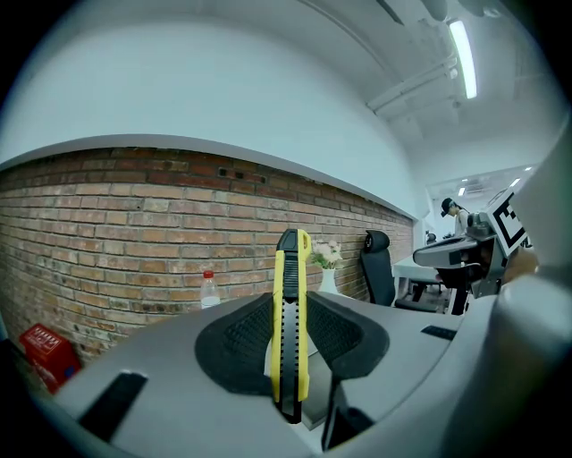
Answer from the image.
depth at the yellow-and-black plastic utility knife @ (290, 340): 3.5 in
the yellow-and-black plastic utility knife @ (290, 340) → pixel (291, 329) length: 0.3 in
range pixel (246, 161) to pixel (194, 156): 9.2 in
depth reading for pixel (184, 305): 16.4 in
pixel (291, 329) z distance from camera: 3.7 in
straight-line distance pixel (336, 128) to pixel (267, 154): 23.9 in
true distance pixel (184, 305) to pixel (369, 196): 51.5 in
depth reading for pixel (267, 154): 19.6 in
